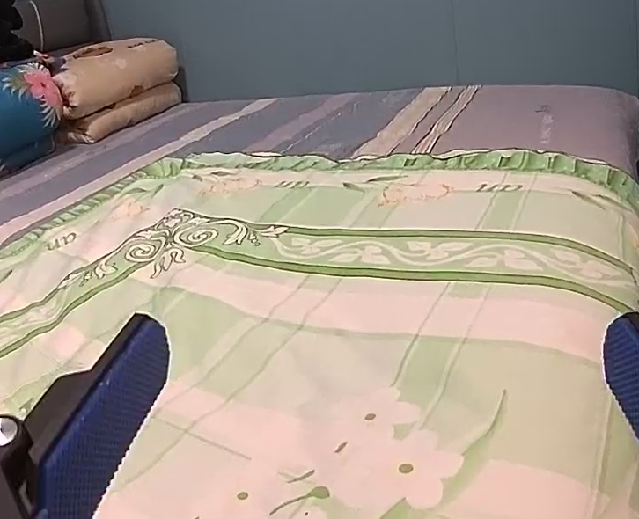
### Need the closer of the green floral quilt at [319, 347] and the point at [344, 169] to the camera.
green floral quilt at [319, 347]

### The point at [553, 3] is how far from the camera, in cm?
139.1

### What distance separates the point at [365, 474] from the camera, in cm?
33.9

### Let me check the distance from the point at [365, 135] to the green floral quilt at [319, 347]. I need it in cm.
90.7

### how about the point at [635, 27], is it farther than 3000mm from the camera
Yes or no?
no

